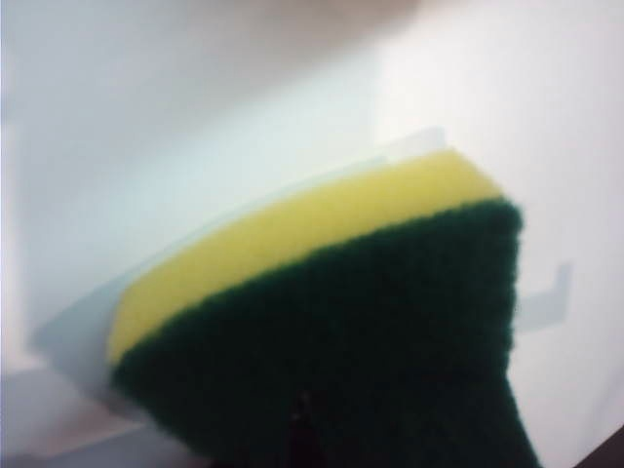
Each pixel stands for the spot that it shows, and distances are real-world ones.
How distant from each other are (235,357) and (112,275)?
27mm

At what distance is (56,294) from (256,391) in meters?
0.041

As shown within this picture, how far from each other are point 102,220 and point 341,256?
4.4 cm

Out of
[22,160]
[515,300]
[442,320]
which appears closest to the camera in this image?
[22,160]

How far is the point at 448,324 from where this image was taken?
0.095 meters

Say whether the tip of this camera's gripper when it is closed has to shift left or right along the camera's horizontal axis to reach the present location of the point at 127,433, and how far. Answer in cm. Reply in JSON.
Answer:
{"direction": "left", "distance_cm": 3.0}

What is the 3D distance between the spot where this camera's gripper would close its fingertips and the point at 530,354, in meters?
0.073

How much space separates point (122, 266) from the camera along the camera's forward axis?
82 millimetres

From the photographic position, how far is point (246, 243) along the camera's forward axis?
0.084 meters

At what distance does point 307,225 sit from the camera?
0.087 meters

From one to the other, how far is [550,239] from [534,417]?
0.054 meters

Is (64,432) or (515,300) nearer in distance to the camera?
(64,432)

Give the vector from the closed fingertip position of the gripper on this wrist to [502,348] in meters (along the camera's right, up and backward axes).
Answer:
(0.056, 0.009, -0.018)

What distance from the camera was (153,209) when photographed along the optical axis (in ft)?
0.270

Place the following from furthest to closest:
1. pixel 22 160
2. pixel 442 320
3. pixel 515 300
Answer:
1. pixel 515 300
2. pixel 442 320
3. pixel 22 160

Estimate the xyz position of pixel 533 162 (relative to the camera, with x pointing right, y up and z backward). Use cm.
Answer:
(5.1, 1.7, -10.6)

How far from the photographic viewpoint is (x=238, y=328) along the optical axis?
83 mm

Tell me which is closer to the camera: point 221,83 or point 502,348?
point 221,83

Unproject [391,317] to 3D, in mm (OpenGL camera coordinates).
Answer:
(14, -17, -89)

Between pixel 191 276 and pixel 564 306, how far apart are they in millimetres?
101

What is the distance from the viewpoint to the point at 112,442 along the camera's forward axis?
0.090 metres

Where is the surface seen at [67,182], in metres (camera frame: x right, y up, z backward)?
(-0.043, 0.009, -0.077)

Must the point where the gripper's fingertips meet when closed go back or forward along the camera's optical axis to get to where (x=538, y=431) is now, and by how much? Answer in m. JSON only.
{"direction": "forward", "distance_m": 0.036}

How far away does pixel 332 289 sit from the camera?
0.085 meters

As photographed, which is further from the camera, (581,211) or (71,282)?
(581,211)

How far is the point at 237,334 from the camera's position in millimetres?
83

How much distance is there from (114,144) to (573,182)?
10.5 centimetres
